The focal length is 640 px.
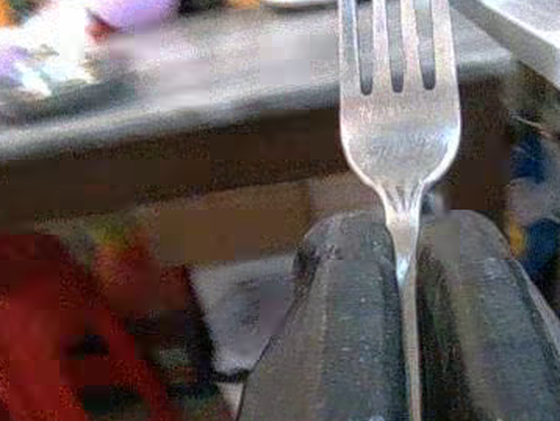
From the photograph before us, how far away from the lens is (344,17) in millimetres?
140

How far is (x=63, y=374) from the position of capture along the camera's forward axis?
0.94m

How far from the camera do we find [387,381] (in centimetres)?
6.0

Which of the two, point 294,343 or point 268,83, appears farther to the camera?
point 268,83

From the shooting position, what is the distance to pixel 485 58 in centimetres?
56.8

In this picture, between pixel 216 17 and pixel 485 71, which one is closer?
pixel 485 71

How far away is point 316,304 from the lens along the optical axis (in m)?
0.07

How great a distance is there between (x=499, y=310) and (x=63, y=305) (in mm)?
968

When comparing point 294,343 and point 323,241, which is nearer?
point 294,343

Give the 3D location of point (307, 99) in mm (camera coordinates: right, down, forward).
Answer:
(25, -99, 570)

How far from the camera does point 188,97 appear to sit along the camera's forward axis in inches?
24.48

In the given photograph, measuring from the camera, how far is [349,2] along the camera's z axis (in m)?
0.14

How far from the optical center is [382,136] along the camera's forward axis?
120 millimetres

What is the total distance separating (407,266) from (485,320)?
0.04 metres

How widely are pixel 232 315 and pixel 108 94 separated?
542mm

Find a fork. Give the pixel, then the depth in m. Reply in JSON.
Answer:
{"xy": [398, 94], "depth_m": 0.124}

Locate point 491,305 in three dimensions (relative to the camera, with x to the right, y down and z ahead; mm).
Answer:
(23, 10, 66)
